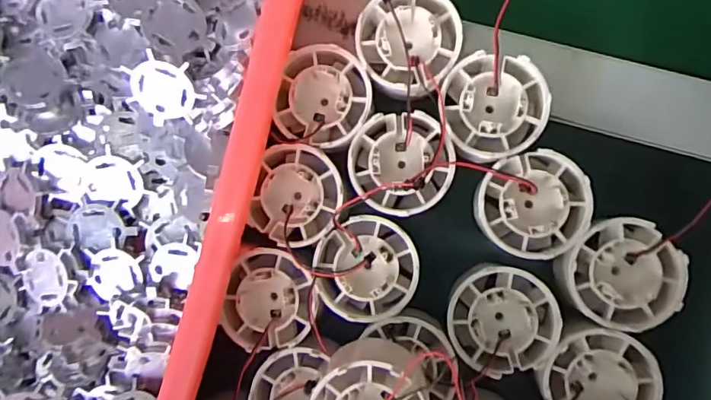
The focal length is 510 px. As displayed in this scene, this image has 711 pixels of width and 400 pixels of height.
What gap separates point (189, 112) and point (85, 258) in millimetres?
101

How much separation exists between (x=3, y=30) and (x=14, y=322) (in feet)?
0.55

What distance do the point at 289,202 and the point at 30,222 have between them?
0.15 metres

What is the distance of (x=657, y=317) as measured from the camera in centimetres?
23.9

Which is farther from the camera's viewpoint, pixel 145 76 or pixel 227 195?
pixel 145 76

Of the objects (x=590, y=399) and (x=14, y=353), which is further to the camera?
(x=14, y=353)

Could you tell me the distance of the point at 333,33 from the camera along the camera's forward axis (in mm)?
298

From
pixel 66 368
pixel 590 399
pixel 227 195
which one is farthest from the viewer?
pixel 66 368

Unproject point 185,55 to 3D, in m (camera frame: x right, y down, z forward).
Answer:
(-0.091, -0.078, 0.275)

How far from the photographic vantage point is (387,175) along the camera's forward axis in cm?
26.6

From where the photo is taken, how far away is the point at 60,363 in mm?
281

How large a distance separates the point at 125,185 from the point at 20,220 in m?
0.06

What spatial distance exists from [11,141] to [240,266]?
0.499 ft

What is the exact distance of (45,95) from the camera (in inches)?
11.00

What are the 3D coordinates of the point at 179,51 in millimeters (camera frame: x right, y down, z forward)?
(-94, -79, 274)

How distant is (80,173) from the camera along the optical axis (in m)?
0.29

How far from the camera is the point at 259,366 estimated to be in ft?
0.85

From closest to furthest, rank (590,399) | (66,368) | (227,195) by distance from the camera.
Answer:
(227,195)
(590,399)
(66,368)

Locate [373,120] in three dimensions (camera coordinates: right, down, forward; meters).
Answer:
(0.009, -0.040, 0.256)

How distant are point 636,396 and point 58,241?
12.19 inches

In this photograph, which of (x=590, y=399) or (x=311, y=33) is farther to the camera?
(x=311, y=33)

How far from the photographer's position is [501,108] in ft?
0.85

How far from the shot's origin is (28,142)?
28.4 cm
